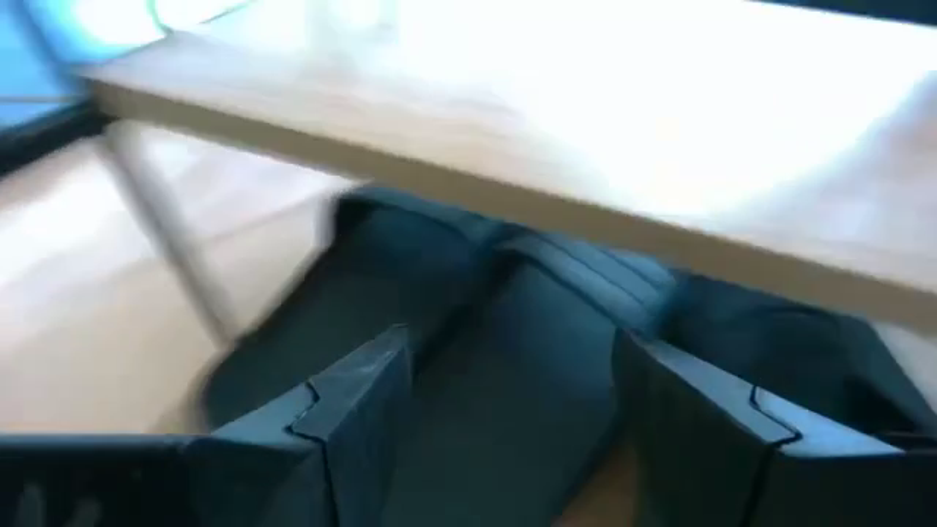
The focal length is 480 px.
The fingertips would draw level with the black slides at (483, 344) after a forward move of 94 millimeters.
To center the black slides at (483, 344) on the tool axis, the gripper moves 5 millimeters left and 50 millimeters down.
